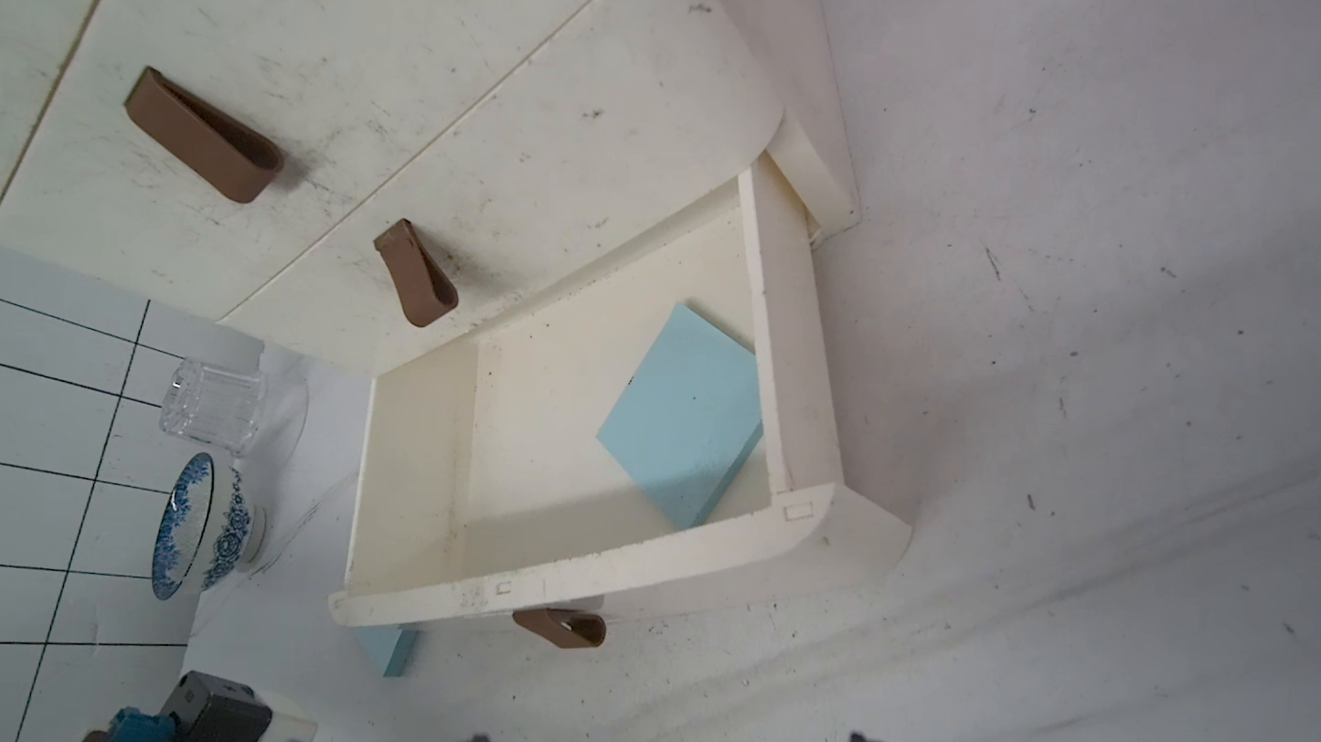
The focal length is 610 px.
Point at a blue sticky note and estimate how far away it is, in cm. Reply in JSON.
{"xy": [679, 432], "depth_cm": 28.2}
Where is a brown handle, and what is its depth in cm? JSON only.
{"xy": [234, 158], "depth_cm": 18.4}
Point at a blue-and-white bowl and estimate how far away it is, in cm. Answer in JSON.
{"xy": [209, 527], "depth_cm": 50.1}
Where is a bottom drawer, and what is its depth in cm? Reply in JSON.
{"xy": [502, 520], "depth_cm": 34.7}
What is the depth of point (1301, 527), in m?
0.17
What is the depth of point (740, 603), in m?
0.25
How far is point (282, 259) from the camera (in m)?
0.24
